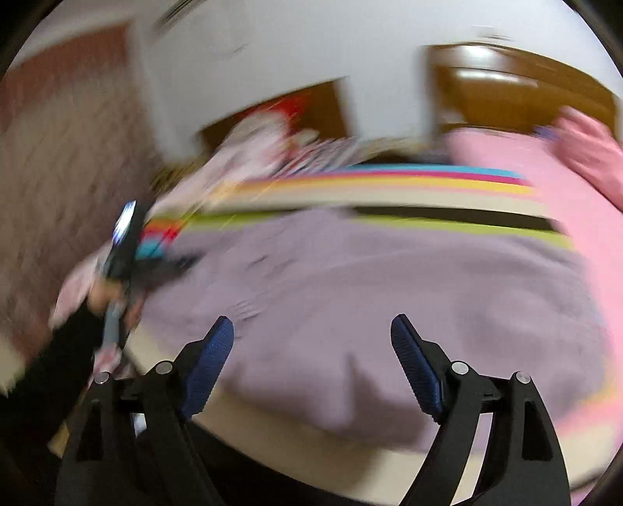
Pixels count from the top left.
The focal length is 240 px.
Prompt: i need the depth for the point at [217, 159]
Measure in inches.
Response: Depth: 61.0 in.

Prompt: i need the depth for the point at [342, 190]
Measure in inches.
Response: Depth: 19.0 in.

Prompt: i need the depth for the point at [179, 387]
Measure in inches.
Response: Depth: 2.6 in.

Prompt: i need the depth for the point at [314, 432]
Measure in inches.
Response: Depth: 5.9 in.

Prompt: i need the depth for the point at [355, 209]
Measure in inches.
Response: Depth: 15.9 in.

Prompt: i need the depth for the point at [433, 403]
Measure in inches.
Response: Depth: 2.4 in.

